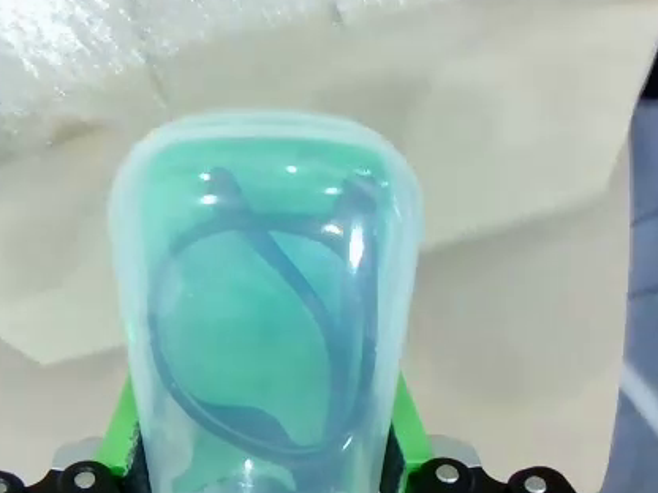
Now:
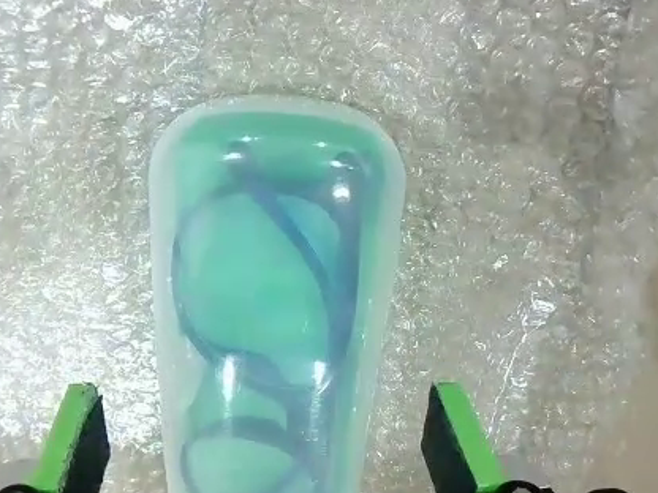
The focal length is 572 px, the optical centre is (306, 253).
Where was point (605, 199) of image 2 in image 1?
out of view
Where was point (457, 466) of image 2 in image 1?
on the gripper
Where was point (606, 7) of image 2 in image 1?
out of view
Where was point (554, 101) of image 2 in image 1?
out of view
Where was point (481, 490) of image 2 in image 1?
on the gripper
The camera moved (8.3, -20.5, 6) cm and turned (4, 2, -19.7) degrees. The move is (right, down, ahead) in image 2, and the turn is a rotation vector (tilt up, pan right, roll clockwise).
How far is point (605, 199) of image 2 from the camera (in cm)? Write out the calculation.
Same point in image 1: out of view, so can't triangulate
Depth by eye: about 14.3 cm
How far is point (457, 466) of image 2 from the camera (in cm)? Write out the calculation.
Same point in image 1: it moves with the camera, so can't triangulate
Depth by eye: about 10.8 cm
